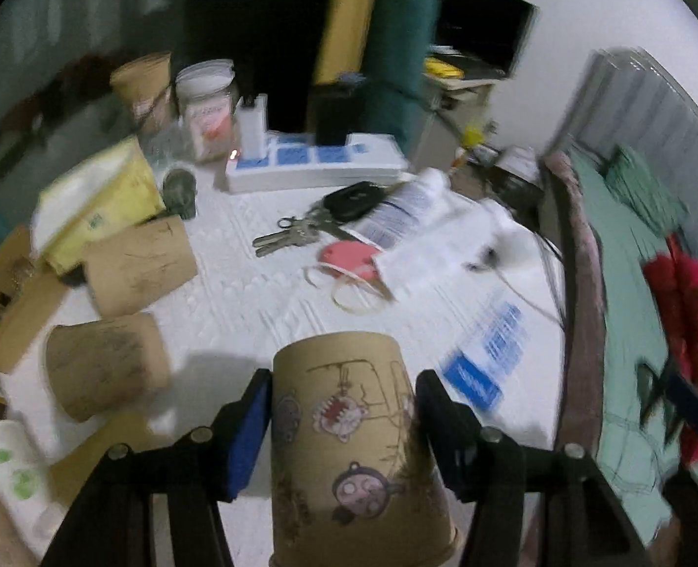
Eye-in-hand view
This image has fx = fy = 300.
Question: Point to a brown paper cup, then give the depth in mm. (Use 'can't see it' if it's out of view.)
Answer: (348, 454), 70 millimeters

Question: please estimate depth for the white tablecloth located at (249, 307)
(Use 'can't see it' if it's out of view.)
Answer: Close to 231 millimeters.

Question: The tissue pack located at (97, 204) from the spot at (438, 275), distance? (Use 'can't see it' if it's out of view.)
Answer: Roughly 312 millimeters.

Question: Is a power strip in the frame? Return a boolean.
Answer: true

